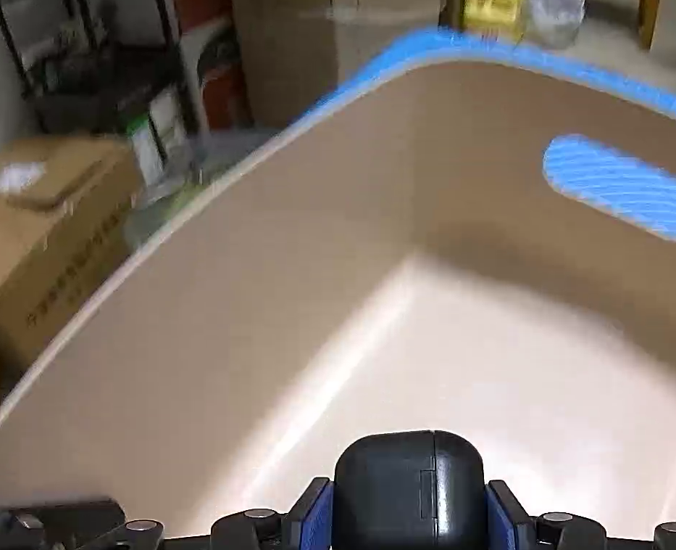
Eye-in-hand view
Relative to the camera, the black earbud case at column 410, row 509 sits at a depth of 4.6in.
Point column 111, row 83 appears at a camera distance of 36.0in.
Measured from the camera, the closer of point column 3, row 76 and point column 523, row 490 is point column 523, row 490.
The camera sees point column 347, row 522 at a depth of 4.7in.
The image puts point column 75, row 94 at a depth of 36.1in.
Point column 208, row 1 has a depth from the camera of 37.7in.
The scene depth at point column 124, row 298 is 5.9in.
